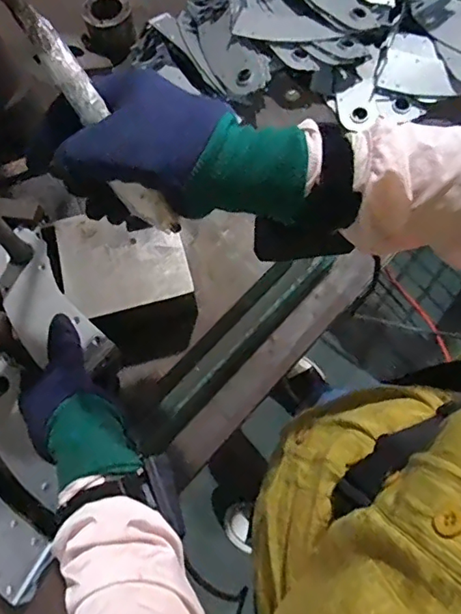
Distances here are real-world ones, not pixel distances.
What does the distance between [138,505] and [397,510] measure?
0.21 metres

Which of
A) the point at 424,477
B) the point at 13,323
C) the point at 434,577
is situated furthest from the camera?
the point at 13,323

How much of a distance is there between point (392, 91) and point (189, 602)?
67.8cm

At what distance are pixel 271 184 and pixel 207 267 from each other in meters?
0.32

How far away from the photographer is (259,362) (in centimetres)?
65.8

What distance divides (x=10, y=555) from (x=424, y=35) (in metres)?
0.85

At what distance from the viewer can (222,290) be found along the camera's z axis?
61.2 centimetres

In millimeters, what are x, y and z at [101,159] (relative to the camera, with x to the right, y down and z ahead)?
(-75, -86, 285)

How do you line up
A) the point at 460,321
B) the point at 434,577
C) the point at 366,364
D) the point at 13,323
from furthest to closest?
1. the point at 460,321
2. the point at 366,364
3. the point at 13,323
4. the point at 434,577

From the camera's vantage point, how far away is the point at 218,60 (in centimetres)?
72.8

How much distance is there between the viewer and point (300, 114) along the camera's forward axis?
2.516 feet

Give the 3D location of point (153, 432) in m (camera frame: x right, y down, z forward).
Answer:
(-0.084, 0.132, 0.580)

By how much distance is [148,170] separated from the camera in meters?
0.28

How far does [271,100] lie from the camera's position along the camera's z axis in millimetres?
766

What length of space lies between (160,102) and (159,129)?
18mm

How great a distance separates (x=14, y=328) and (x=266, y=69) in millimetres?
496

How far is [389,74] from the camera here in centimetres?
73.5

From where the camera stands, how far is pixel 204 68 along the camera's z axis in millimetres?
736

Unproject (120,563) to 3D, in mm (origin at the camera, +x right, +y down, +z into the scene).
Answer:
(-76, 172, 379)

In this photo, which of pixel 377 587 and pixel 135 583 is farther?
pixel 135 583

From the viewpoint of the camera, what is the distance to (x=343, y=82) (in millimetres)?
748

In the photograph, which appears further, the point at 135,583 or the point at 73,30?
the point at 73,30

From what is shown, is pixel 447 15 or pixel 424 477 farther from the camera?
pixel 447 15
